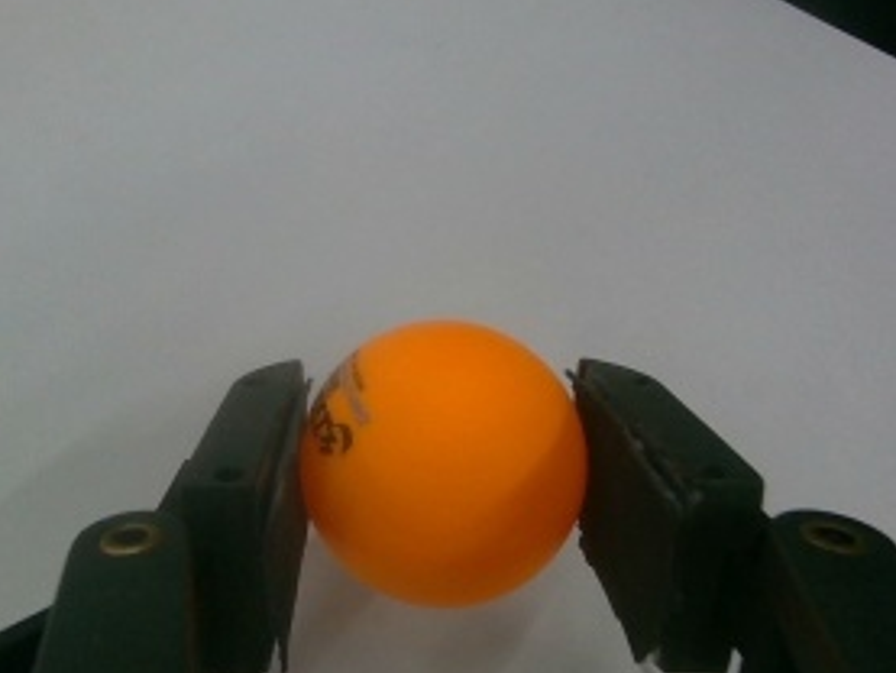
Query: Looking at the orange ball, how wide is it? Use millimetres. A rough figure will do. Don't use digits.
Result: thirty-two millimetres
